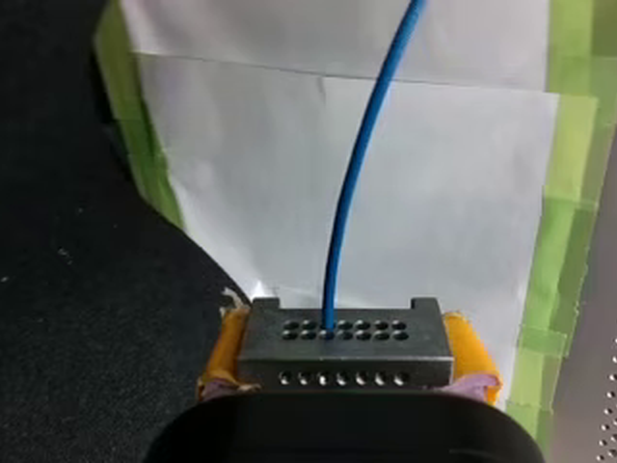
Input: So how far away from us is the point at [392, 263] in this picture?
Output: 56.1 centimetres
Input: Estimate how far from the lens the point at [58, 267] is.
Output: 54.8 centimetres
Input: what is distance of the point at [311, 145] to the camera
Output: 53.4 centimetres
Input: Distance of the point at [240, 105] from the lens?
Output: 54.8 centimetres
Input: distance camera the point at [315, 22]
Output: 47.8 centimetres
Input: Need depth of the point at [103, 263] from the camera.
Output: 57.9 centimetres
Input: Give the depth of the point at [363, 244] relative to the camera.
Output: 56.8 centimetres
